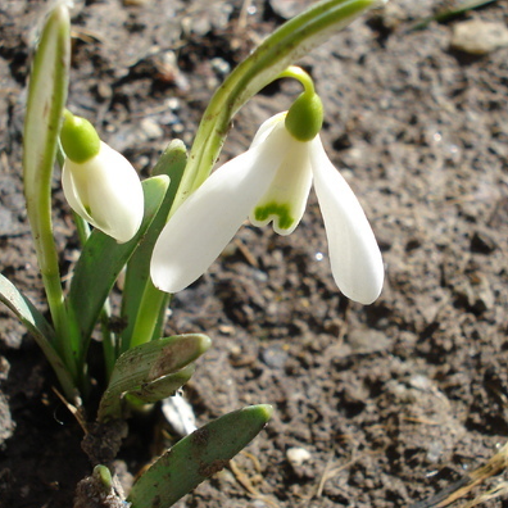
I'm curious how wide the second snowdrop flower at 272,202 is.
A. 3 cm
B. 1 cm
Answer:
A
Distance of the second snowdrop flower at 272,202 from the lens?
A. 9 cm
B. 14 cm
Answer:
B
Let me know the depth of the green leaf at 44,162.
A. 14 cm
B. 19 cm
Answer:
A
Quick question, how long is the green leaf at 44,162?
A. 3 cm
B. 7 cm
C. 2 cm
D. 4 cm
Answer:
D
